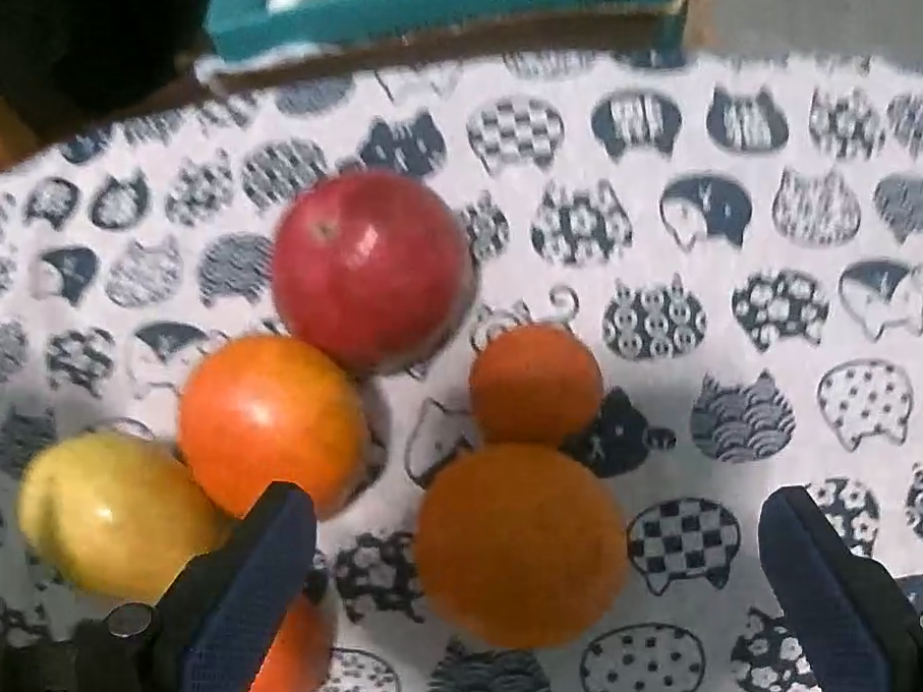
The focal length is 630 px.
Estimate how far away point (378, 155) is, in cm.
26.6
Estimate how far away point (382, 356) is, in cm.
21.0
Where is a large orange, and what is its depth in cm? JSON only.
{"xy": [268, 410], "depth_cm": 17.2}
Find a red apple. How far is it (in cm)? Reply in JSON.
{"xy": [369, 260], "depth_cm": 19.1}
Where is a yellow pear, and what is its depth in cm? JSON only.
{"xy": [109, 507], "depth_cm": 15.5}
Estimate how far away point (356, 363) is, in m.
0.210
